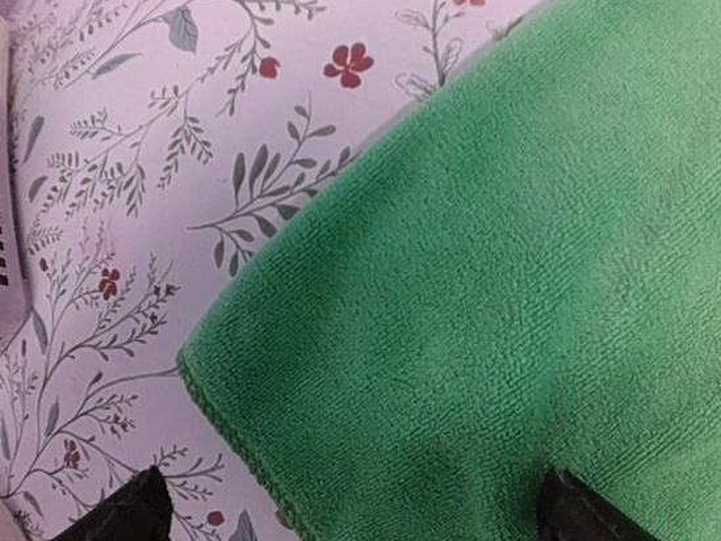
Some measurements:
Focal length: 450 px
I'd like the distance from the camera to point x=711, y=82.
About 8.5 centimetres.
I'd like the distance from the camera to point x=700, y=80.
About 8.6 centimetres.
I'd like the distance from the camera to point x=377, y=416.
About 10.9 centimetres.
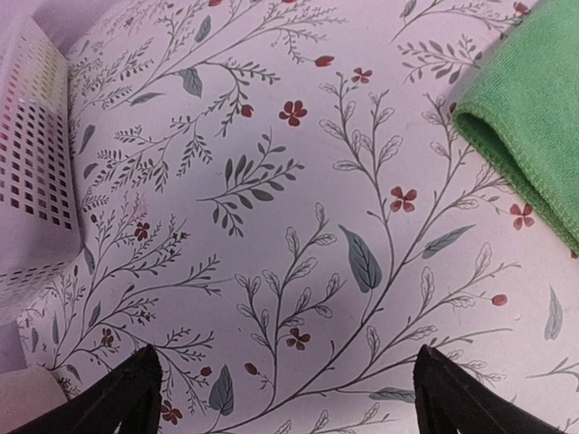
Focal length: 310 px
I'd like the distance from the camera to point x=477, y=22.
About 14.1 centimetres.
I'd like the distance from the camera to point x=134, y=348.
About 18.4 centimetres.
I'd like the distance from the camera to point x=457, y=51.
About 14.3 centimetres.
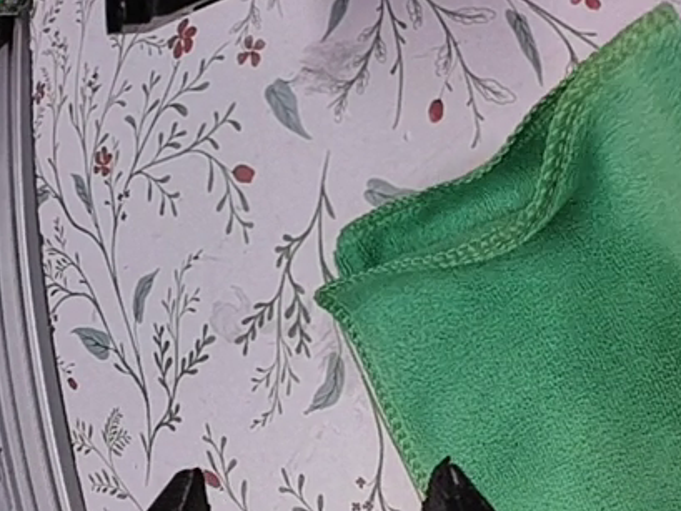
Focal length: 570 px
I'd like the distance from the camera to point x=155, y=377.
About 24.9 centimetres.
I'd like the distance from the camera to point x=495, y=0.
About 18.2 centimetres.
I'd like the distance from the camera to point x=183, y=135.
About 24.8 centimetres.
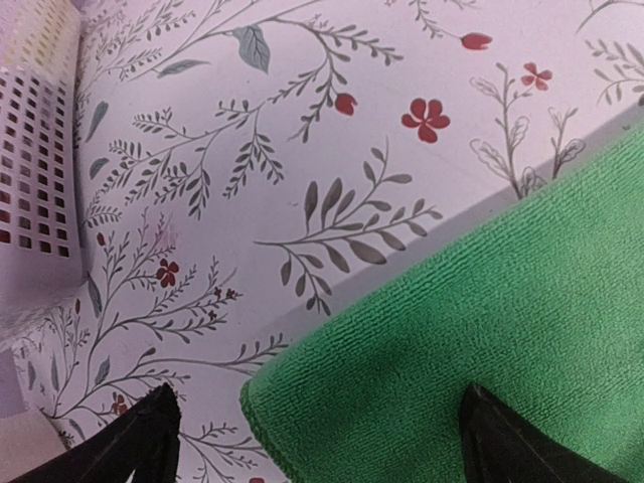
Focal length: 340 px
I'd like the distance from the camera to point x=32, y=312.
About 14.2 centimetres.
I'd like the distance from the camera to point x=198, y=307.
About 13.9 centimetres.
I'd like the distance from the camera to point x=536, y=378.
About 8.3 centimetres.
